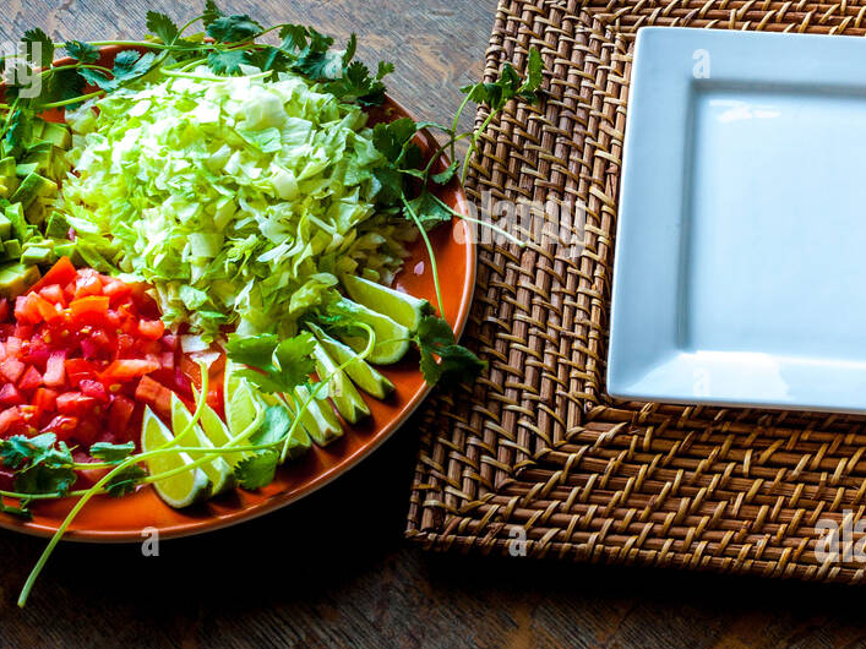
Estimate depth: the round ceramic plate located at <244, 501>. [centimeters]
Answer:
That's 67.3 centimeters.
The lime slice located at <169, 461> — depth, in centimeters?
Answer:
Close to 67.5 centimeters.
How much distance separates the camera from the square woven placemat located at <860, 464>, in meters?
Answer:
It's about 0.696 meters away.
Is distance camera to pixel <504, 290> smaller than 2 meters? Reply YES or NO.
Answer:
YES
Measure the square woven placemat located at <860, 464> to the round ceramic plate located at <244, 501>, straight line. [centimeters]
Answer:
They're about 26.5 centimeters apart.
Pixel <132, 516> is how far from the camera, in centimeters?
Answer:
67.0 centimeters or so.
